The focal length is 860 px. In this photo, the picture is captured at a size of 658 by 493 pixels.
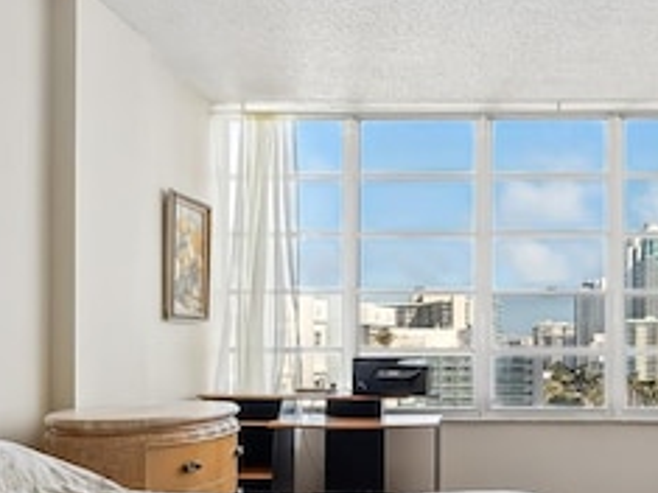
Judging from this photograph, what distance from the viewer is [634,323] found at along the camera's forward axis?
204 inches

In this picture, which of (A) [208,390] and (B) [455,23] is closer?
(B) [455,23]

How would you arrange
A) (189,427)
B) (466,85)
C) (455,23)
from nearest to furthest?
(189,427) < (455,23) < (466,85)

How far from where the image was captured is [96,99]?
4.09 meters

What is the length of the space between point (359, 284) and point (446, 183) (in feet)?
2.78

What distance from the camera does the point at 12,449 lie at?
249 cm

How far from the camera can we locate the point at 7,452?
245 cm

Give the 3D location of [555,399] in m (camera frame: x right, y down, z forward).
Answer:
(1.44, 0.96, 5.25)

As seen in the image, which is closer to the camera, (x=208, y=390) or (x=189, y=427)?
(x=189, y=427)

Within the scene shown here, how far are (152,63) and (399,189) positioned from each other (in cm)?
165

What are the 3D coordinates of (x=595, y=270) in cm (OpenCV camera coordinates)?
(169, 15, 529)

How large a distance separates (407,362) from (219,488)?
1.77 meters

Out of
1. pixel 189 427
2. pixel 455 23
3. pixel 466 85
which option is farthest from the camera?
pixel 466 85

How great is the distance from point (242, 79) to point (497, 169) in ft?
5.32

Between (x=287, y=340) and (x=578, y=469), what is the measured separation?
6.56 feet

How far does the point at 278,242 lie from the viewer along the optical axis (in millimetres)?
5630

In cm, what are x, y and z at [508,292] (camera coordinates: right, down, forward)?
(114, 29, 538)

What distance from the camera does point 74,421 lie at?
10.5ft

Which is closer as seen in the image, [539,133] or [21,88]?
[21,88]

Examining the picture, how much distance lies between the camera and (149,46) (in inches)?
184

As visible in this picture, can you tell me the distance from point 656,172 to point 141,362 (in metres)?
3.25

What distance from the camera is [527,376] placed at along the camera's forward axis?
5.32m

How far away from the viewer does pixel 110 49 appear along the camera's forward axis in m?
4.24
